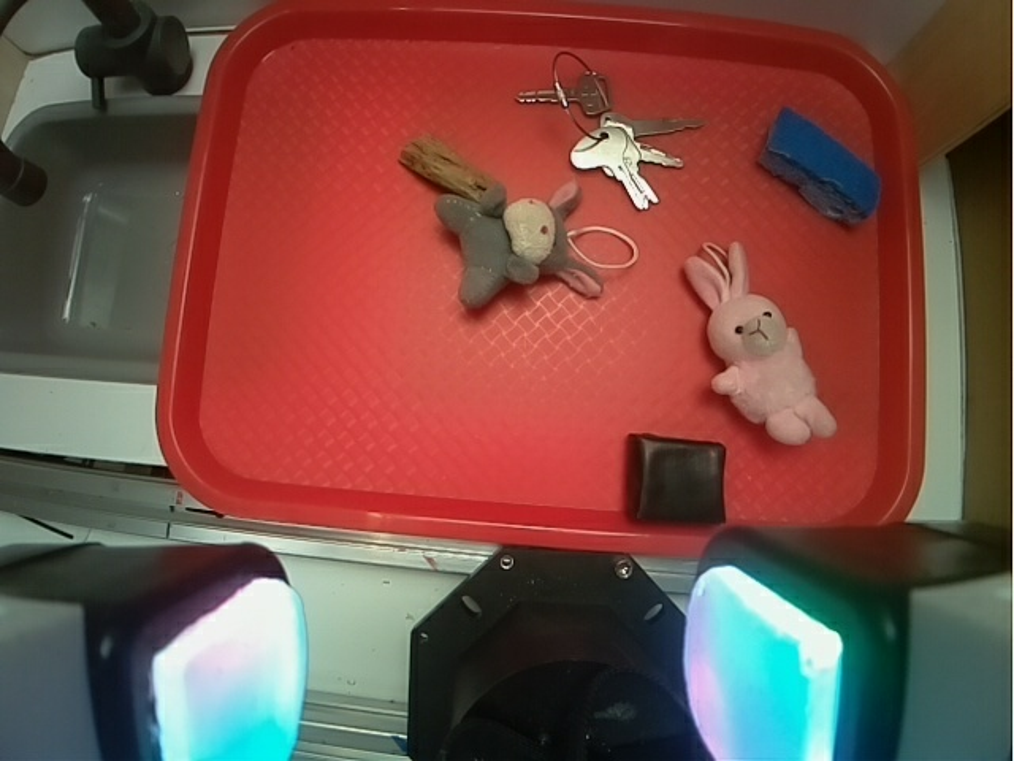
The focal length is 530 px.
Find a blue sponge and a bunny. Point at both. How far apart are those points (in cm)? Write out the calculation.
Blue sponge: at (816, 164), depth: about 27.7 cm
Bunny: at (759, 344), depth: about 26.2 cm
Gap in the image plane: about 11.2 cm
Depth gap = 27.7 - 26.2 = 1.5 cm
Distance = sqrt(gap in the image plane^2 + depth gap^2) = sqrt(11.2^2 + 1.5^2) = 11.3 cm
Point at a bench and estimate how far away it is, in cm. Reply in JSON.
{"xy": [365, 587], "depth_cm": 29.3}
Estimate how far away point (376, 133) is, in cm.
30.8
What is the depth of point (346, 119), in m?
0.31
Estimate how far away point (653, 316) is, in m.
0.30
